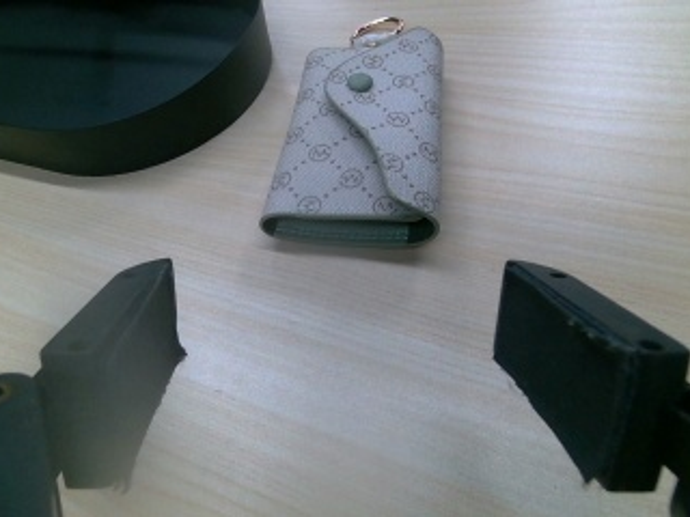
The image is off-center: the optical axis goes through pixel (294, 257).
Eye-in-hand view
Determine the 3D coordinates of the grey patterned key pouch in the camera frame, defined as x right, y down, z forward, and express them in m. (0.022, -0.029, 0.169)
